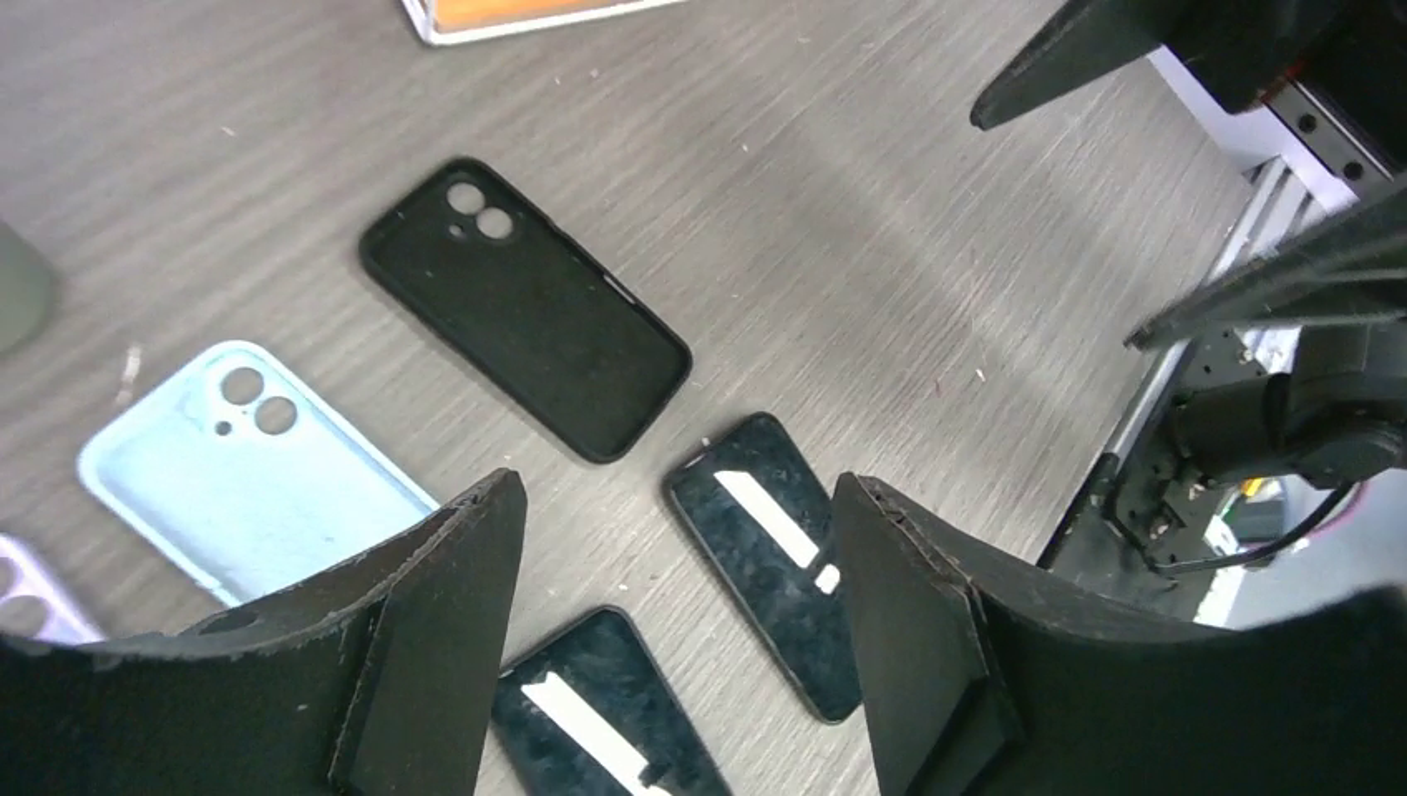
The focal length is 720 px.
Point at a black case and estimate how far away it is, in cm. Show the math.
Position in the image: (525, 309)
Edge pixels: (402, 197), (654, 418)
Span in the image = sqrt((654 - 402)^2 + (418 - 197)^2) = 335 px
True span ≈ 15.4 cm
Distance = focal length * true span / span in the image = 720 * 15.4 / 335 = 33.1 cm
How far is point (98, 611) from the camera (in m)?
0.26
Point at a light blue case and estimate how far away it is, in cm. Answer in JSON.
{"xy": [249, 475], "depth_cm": 27.9}
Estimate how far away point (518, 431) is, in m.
0.33
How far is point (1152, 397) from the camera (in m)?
0.48
